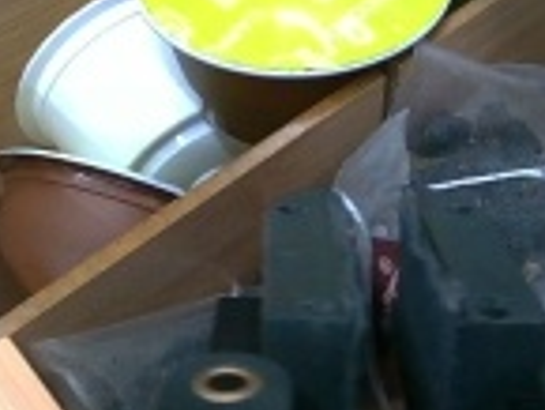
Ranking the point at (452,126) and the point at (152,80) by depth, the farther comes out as the point at (152,80).
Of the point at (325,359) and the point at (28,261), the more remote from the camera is the point at (28,261).
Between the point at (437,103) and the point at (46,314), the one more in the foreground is the point at (46,314).
